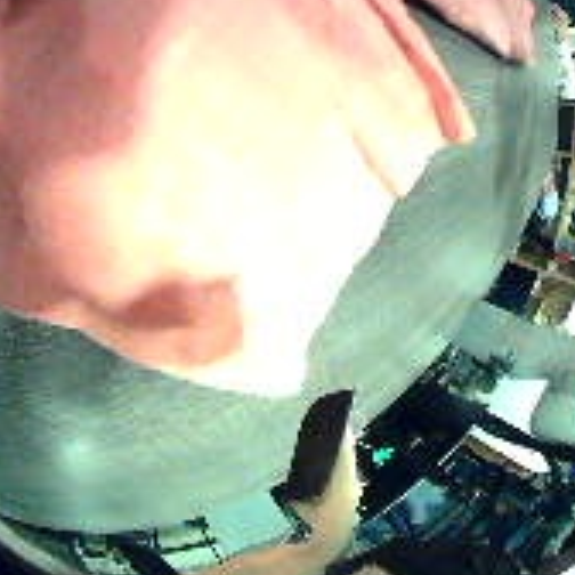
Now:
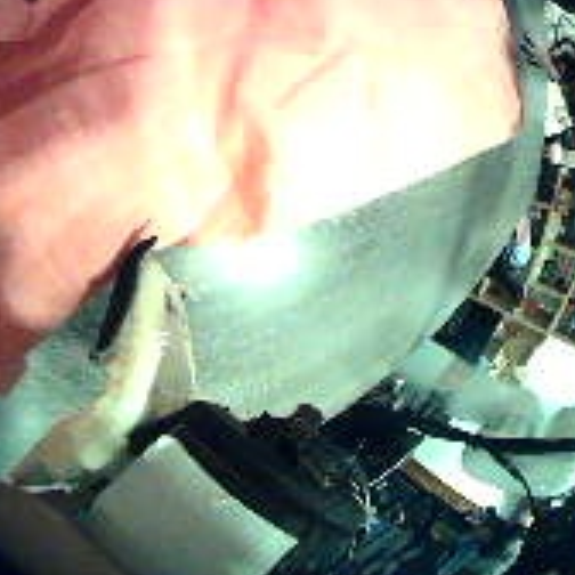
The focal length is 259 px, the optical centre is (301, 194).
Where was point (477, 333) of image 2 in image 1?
[514, 295]
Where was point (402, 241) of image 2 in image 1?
[451, 180]
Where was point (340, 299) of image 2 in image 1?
[393, 258]
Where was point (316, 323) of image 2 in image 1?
[368, 292]
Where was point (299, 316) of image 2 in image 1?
[347, 285]
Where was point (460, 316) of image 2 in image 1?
[501, 277]
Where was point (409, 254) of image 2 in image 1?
[459, 198]
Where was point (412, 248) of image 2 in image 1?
[461, 190]
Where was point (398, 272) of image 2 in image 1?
[451, 220]
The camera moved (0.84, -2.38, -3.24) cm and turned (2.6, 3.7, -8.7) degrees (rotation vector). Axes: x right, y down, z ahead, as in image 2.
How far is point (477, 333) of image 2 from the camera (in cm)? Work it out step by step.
Match in image 1: (514, 295)
Lens distortion: too large to triangulate
Estimated depth ~ 188.1 cm
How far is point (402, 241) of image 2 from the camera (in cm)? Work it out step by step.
Match in image 1: (451, 180)
Lens distortion: too large to triangulate
Estimated depth ~ 19.1 cm
